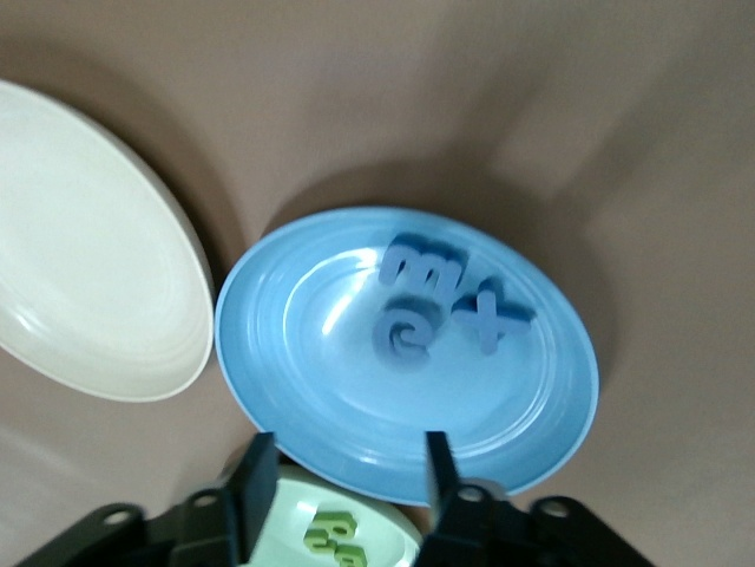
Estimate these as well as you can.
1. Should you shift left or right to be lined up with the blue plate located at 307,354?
Left.
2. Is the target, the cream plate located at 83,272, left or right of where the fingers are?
Left.
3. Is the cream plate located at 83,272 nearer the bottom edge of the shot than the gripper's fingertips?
No.
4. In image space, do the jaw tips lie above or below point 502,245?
Below.
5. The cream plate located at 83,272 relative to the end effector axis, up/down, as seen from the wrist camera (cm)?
Up 5.4 cm.
